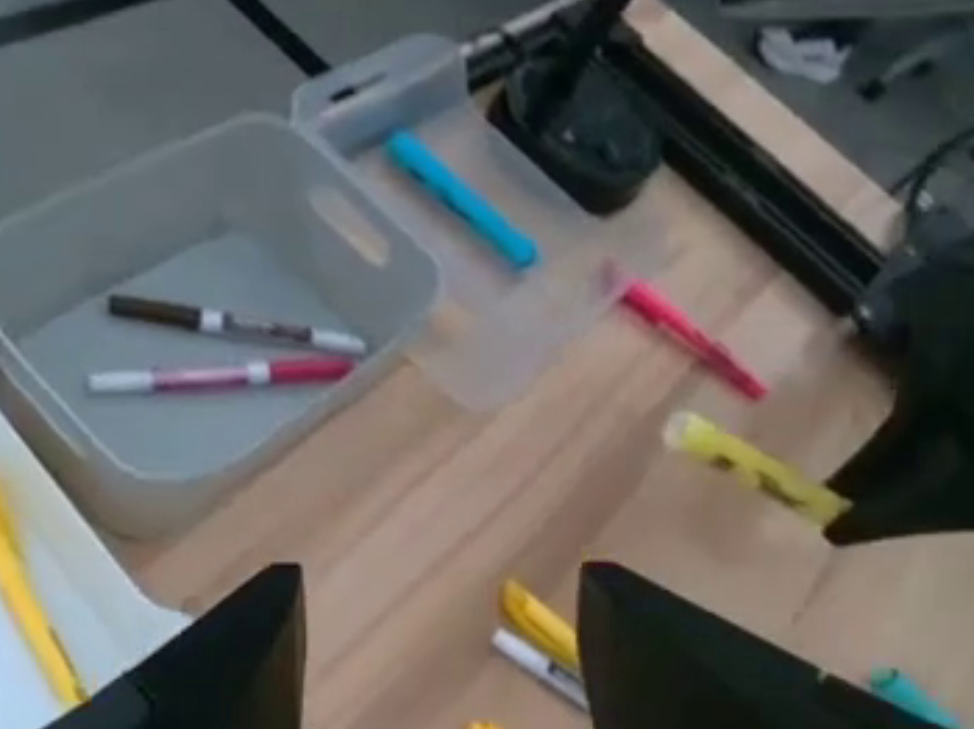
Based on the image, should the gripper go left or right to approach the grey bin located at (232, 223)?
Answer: left
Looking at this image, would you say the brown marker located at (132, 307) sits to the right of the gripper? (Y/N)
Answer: N
